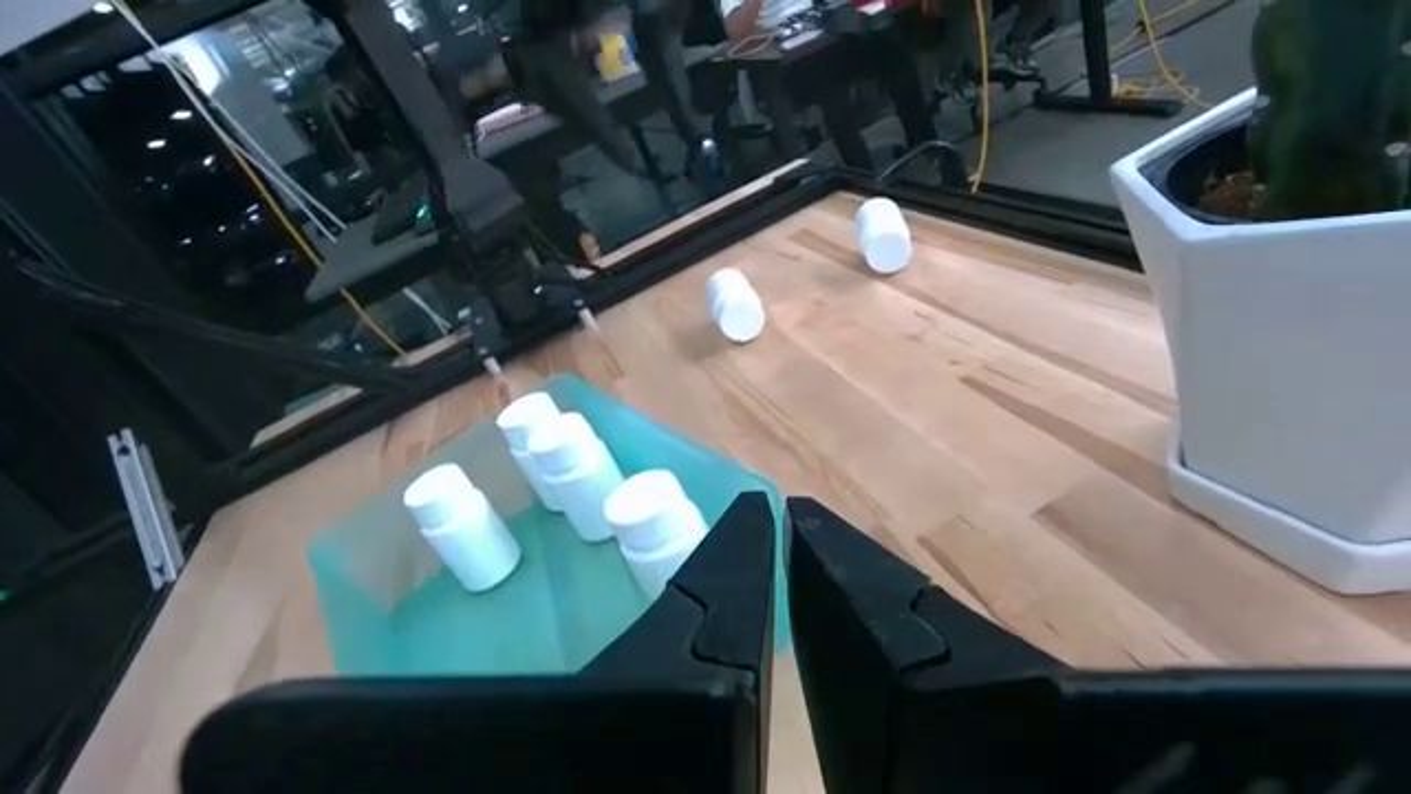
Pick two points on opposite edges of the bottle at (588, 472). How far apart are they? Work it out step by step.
Actual size ≈ 3.9 cm
Edges: (554, 495), (611, 457)
Apparent size = sqrt((611 - 554)^2 + (495 - 457)^2) = 69 px
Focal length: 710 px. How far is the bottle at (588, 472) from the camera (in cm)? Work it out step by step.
Distance from the camera = focal length * actual size / apparent size = 710 * 3.9 / 69 = 40.1 cm
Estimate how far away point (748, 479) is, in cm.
29.7
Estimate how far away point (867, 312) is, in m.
0.534
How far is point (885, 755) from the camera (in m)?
0.062
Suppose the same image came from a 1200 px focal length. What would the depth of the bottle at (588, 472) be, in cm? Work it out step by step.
Distance from the camera = focal length * actual size / apparent size = 1200 * 3.9 / 69 = 67.8 cm
